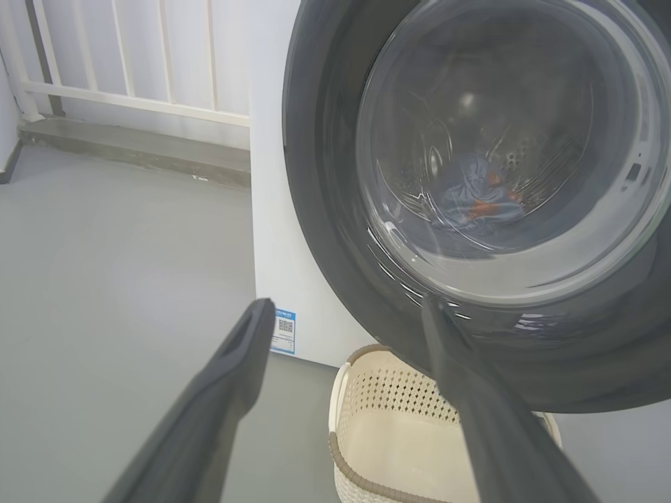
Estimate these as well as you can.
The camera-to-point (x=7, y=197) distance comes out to 119.6 cm.
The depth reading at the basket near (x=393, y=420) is 59.3 cm.
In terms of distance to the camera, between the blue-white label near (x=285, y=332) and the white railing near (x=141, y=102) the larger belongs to the white railing.
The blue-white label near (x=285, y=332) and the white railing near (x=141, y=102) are 129.3 cm apart.
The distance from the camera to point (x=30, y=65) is 145.7 cm.
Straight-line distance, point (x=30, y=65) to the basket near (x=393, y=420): 194.1 cm.
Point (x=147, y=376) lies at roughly 63.6 cm from the camera.
